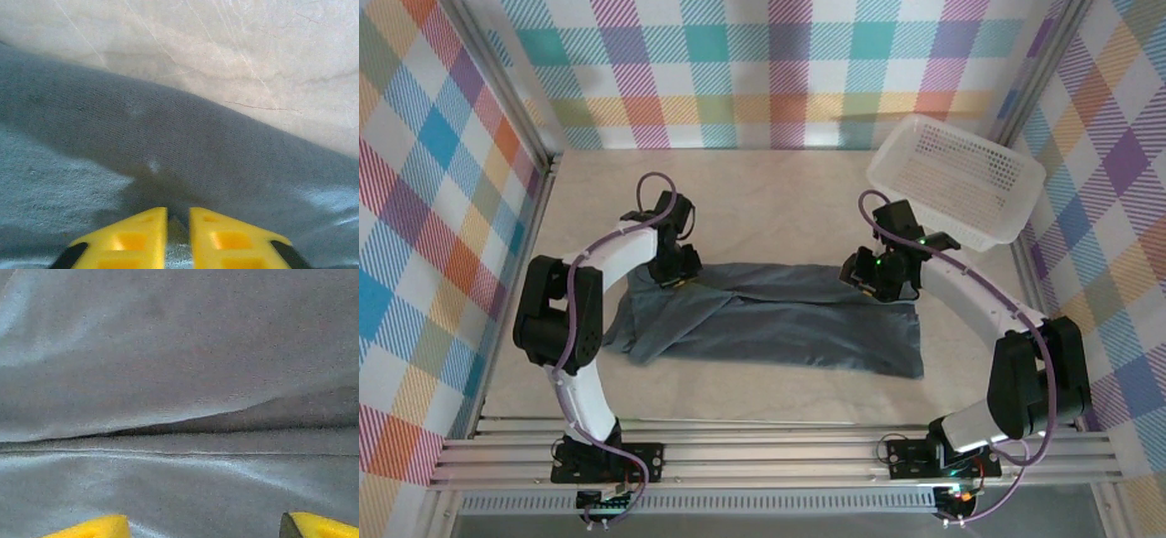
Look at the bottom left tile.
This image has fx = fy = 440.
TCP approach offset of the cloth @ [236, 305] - 108 millimetres
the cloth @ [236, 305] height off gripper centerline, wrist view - Up by 17 millimetres
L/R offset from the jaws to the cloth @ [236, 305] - Right by 14 millimetres
